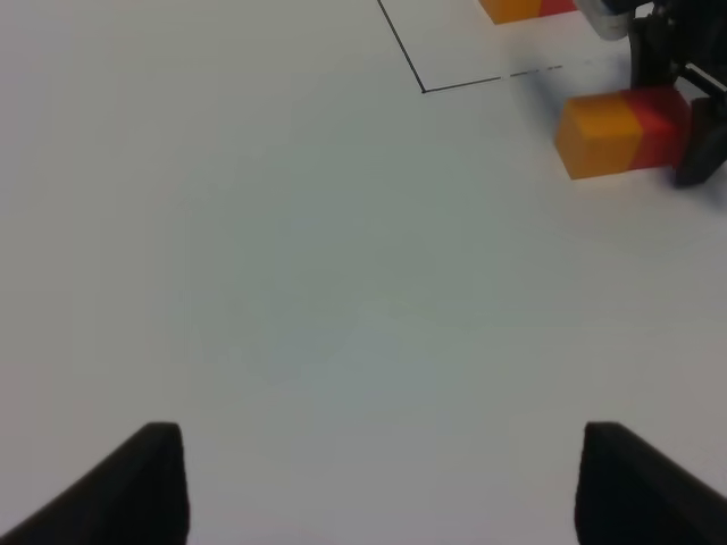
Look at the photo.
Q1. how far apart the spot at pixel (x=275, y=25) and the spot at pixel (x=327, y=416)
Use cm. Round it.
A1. ~35 centimeters.

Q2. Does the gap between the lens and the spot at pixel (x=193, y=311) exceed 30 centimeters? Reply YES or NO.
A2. YES.

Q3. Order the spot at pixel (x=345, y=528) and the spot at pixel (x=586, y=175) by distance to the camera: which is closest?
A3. The spot at pixel (x=345, y=528).

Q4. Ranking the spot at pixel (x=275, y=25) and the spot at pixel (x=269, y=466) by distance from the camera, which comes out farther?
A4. The spot at pixel (x=275, y=25).

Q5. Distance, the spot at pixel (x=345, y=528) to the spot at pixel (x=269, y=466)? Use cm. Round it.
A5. ~5 centimeters.

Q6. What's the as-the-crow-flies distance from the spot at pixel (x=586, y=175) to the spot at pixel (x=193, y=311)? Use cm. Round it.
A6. ~26 centimeters.

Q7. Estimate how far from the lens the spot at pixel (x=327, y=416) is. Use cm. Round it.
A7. ~35 centimeters.

